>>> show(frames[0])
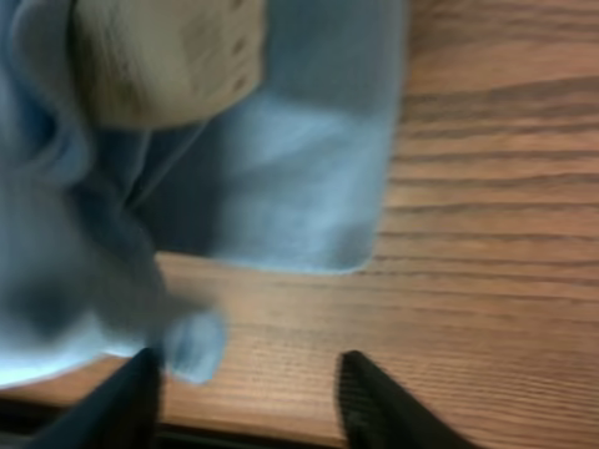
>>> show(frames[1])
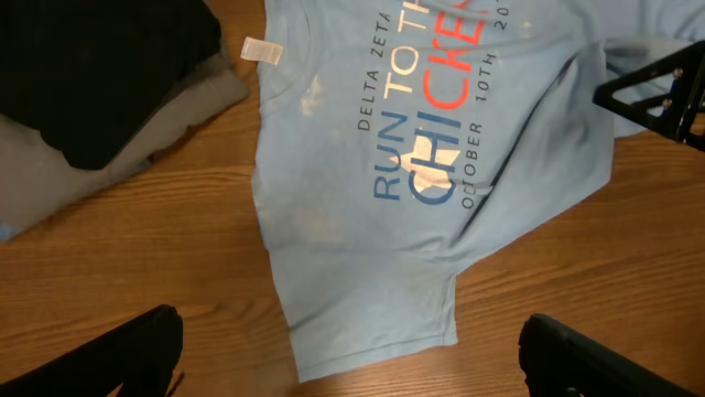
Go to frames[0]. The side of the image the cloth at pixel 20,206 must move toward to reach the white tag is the right.
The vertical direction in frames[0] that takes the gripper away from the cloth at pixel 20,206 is down.
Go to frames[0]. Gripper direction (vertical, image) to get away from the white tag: down.
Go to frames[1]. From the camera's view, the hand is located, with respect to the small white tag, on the right.
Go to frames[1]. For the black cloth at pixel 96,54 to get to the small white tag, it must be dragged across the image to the right.
